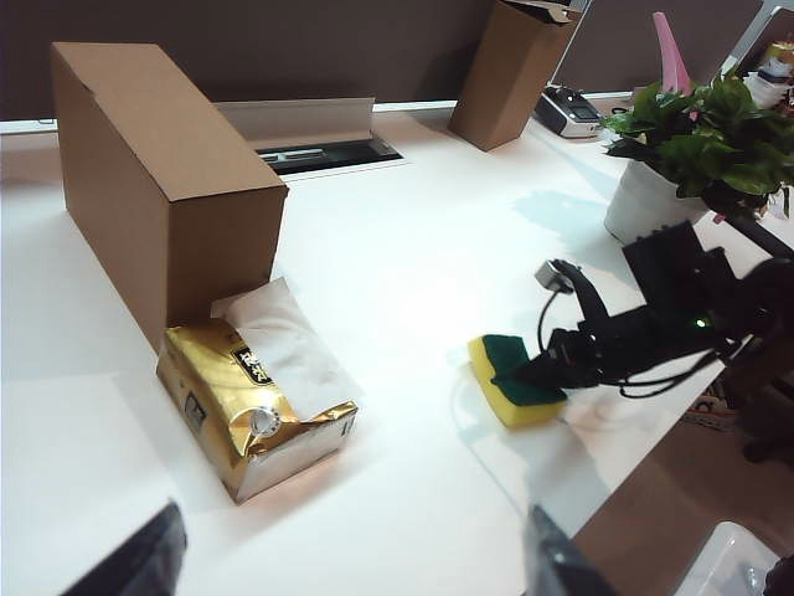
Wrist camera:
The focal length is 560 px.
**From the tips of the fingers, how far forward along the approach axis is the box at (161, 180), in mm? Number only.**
309

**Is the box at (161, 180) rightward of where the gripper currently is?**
nope

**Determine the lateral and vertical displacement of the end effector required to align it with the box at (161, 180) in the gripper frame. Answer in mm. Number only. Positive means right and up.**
-161, -36

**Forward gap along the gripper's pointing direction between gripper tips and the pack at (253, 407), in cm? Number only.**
25.3

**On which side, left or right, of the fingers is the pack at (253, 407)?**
left

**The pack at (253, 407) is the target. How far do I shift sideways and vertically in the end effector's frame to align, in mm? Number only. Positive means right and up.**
-104, -186

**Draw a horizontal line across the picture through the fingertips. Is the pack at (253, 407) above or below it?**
above

